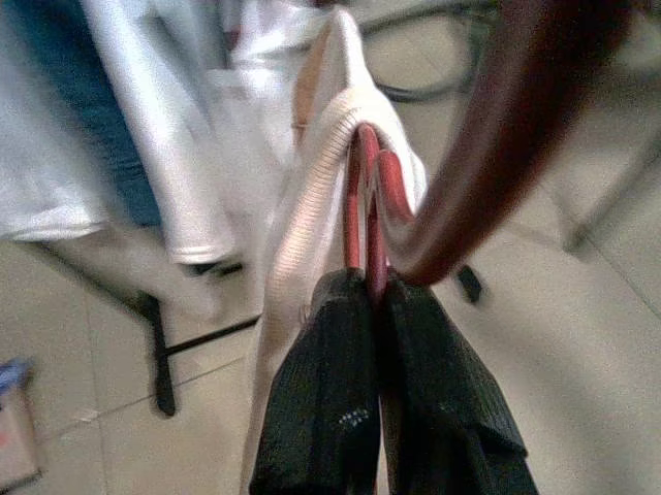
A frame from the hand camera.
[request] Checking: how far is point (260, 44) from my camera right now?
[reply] The camera is 0.471 metres from point (260, 44).
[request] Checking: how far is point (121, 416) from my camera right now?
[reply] The camera is 0.804 metres from point (121, 416).
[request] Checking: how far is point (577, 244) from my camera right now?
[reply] The camera is 0.862 metres from point (577, 244).
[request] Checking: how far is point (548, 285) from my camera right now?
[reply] The camera is 0.824 metres from point (548, 285).
